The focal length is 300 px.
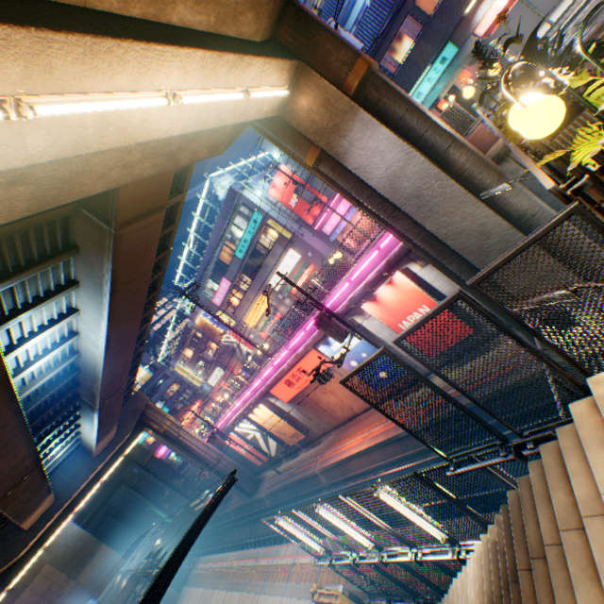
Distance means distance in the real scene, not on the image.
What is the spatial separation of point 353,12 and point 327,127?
1665cm

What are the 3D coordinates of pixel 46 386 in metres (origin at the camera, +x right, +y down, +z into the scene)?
(-11.89, 3.94, 14.07)

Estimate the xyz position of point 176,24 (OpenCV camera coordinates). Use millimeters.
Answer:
(-2095, -4655, 5059)

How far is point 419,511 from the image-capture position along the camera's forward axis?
6.56 metres

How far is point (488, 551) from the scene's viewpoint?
211 inches

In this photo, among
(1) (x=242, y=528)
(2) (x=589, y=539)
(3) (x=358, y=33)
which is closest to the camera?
(2) (x=589, y=539)

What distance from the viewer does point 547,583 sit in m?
3.42

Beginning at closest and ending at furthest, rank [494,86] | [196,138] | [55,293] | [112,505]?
[196,138], [494,86], [55,293], [112,505]

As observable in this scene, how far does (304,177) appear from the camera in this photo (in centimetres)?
2547

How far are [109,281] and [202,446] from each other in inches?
993

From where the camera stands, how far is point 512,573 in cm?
422

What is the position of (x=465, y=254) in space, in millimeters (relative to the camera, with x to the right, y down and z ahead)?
(5261, -1531, 9703)

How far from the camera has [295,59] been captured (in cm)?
827

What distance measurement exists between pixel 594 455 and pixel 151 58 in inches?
283

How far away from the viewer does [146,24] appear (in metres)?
4.51

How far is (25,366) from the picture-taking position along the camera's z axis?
11.5m

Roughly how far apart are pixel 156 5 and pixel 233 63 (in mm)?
1645

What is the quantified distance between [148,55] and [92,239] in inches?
262

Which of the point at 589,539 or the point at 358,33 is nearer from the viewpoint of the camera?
the point at 589,539

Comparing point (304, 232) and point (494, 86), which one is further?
point (304, 232)

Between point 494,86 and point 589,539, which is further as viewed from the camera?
point 494,86

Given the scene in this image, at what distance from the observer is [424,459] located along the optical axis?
14273 millimetres

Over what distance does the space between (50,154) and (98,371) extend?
45.2 feet
